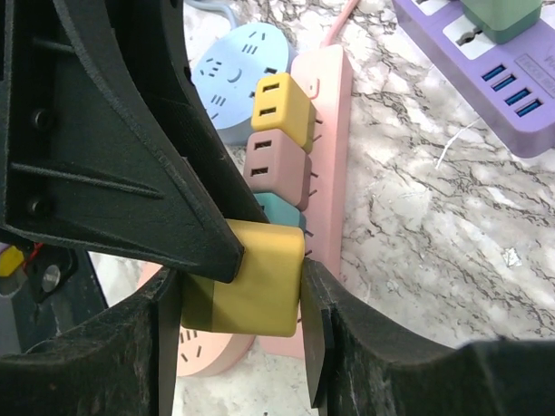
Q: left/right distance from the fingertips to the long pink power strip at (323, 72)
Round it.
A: Close to 0.05 metres to the right.
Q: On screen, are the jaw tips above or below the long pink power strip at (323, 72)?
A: The jaw tips appear below the long pink power strip at (323, 72) in the image.
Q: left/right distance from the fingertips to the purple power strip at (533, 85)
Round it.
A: Close to 0.16 metres to the right.
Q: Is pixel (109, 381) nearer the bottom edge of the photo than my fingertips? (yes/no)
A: Yes.
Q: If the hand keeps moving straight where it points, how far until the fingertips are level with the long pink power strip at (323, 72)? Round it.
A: About 0.19 metres, forward only.
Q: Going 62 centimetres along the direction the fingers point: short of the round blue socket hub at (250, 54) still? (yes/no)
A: no
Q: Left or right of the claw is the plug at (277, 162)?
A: Should be right.
